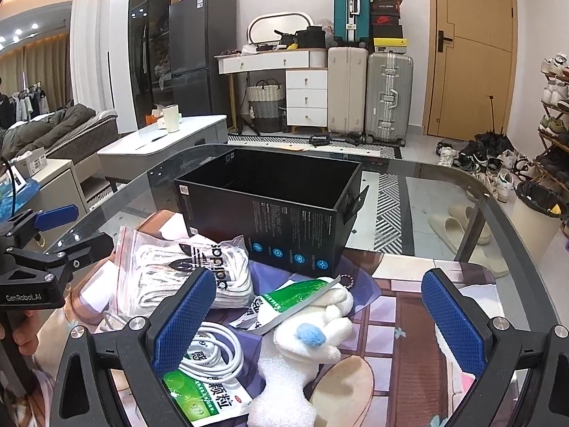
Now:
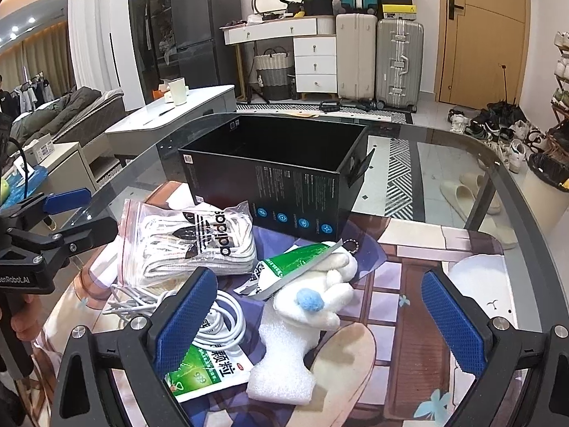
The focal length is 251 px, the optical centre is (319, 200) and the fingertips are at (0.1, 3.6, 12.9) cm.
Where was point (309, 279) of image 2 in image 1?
[308, 314]
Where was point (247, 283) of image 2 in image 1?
[244, 317]
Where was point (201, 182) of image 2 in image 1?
[196, 214]
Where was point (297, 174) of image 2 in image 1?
[294, 211]
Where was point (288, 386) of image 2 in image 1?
[290, 418]
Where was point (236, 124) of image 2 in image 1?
[231, 157]
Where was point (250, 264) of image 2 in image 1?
[246, 299]
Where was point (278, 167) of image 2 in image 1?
[276, 203]
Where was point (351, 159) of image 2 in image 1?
[346, 196]
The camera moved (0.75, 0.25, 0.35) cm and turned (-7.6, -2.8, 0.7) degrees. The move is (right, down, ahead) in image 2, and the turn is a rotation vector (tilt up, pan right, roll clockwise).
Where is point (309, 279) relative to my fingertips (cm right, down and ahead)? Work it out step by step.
In image 1: (308, 314)
Lens distortion: small
With the camera's turn undone = (308, 314) rotated by (7.6, 2.8, -0.7) degrees = (322, 276)
Disparity in x = 322 − 309 = 13 px
Pixels from centre = 322 − 319 = 3 px
Depth = (focal length × move right − pixels from centre × move ahead) / disparity = (251 × 0.75 − 3 × 0.35) / 13 = (188.25 − 1.05) / 13 = 187.2 / 13 = 14.4 cm
Right of the camera ≈ -0.6 cm
Down from the camera ≈ 4.7 cm
Offset = (right, down, depth) − fingertips = (-0.6, 4.7, 14.4) − (0.1, 3.6, 12.9) = (-0.7, 1.1, 1.5) cm
Is that point where the fingertips would close? maybe
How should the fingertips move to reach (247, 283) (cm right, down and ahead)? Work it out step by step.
In image 1: (244, 317)
Lens distortion: too large to triangulate
Estimated depth ≈ 18.7 cm
Right of the camera ≈ -5.7 cm
Down from the camera ≈ 6.6 cm
Offset = (right, down, depth) − fingertips = (-5.7, 6.6, 18.7) − (0.1, 3.6, 12.9) = (-5.8, 3.0, 5.8) cm
Is that point where the fingertips would close? no
